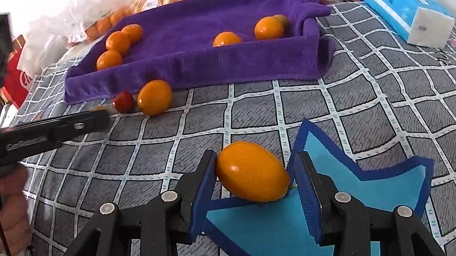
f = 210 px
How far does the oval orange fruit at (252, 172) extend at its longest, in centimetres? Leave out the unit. 4.2
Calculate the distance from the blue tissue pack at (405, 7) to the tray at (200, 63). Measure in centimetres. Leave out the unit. 25.1
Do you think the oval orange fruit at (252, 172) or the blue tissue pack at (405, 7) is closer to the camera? oval orange fruit
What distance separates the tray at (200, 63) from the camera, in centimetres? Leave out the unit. 19.6
